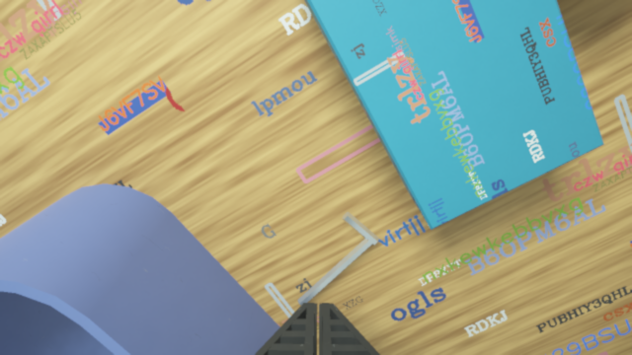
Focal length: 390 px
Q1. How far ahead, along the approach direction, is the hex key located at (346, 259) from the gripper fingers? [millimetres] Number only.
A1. 26

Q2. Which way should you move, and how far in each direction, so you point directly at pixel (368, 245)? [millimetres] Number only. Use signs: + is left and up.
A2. -22, 14

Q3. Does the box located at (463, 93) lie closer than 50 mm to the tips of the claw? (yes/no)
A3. no

